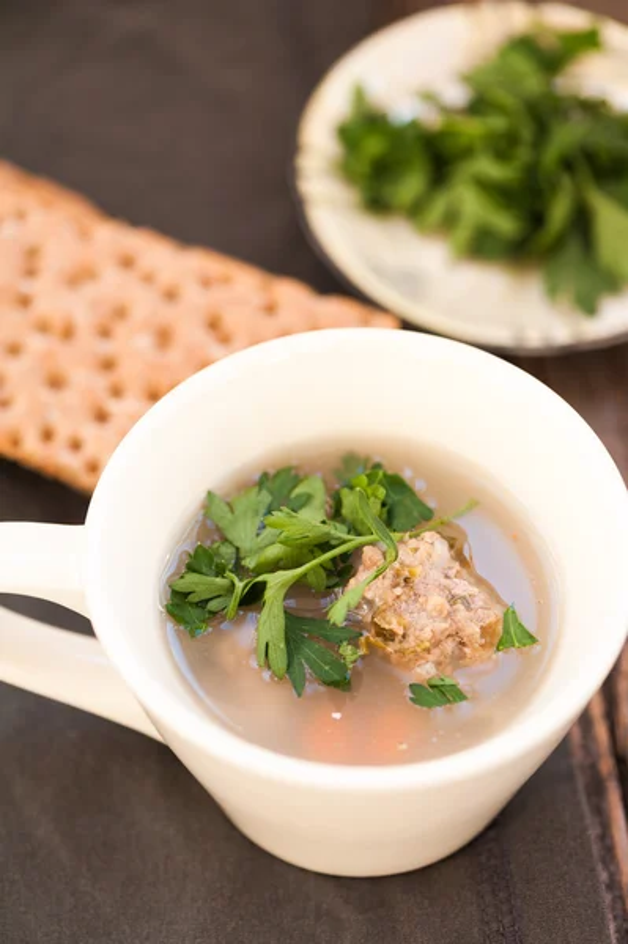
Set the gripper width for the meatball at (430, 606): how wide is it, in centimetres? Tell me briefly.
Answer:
Around 2.7 centimeters, I'd say.
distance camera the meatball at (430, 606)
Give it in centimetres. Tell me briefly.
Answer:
The depth is 26.8 centimeters.
